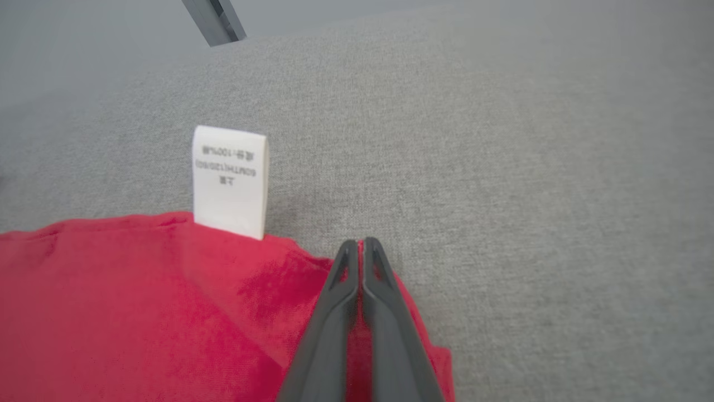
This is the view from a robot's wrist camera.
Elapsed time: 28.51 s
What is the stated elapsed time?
28.51 s
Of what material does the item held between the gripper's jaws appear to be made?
Soft fabric
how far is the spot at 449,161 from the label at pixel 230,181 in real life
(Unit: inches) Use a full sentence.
In the real scene, the label at pixel 230,181 and the spot at 449,161 are separated by 3 inches, point to point.
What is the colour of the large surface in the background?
The large surface in the background is grey.
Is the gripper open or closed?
Nearly or fully closed
